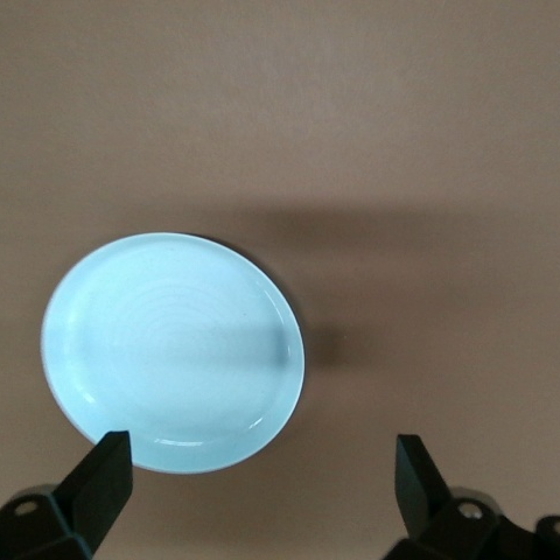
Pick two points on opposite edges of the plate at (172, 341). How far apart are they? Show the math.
Actual size ≈ 19.0 cm
Opposite edges: (56, 290), (290, 413)
Size in the image = √((290 - 56)² + (413 - 290)²) = 264 px
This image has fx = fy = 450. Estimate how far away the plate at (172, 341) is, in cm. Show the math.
Depth = focal length · actual size / size in the image = 450 · 19.0 / 264 = 32.4 cm
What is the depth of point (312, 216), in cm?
30.6
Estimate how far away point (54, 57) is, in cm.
28.2
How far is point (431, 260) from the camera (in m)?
0.312
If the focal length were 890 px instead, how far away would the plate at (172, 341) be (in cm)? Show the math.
Depth = focal length · actual size / size in the image = 890 · 19.0 / 264 = 64.1 cm
